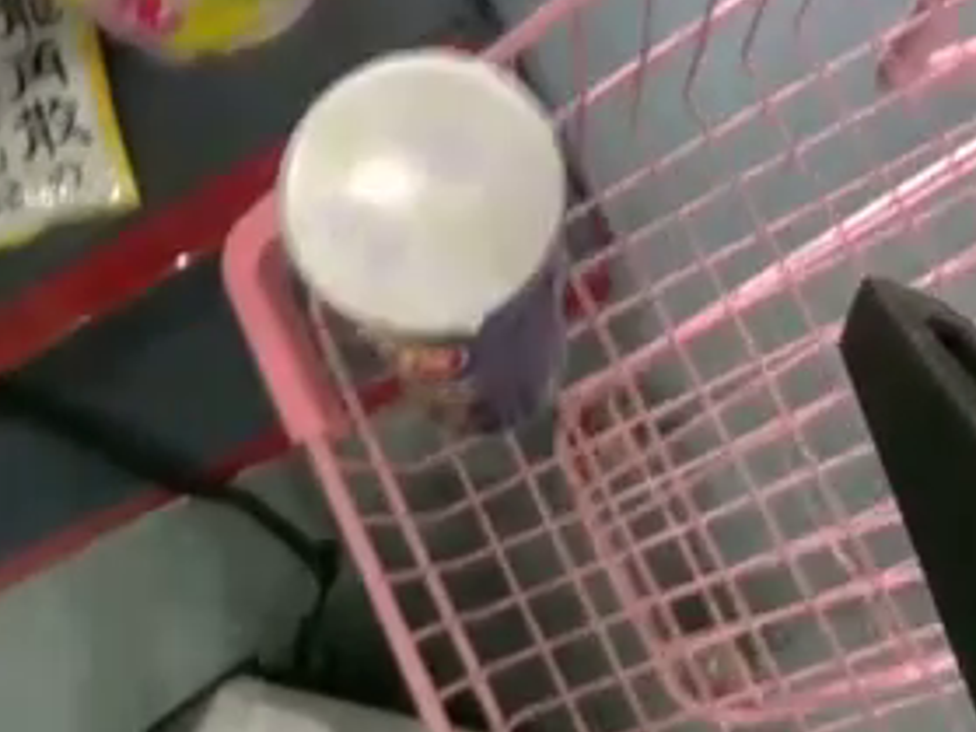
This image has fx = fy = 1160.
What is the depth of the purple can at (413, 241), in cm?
28.1
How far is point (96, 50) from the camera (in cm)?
66.1
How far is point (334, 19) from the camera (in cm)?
62.5
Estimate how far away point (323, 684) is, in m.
0.95
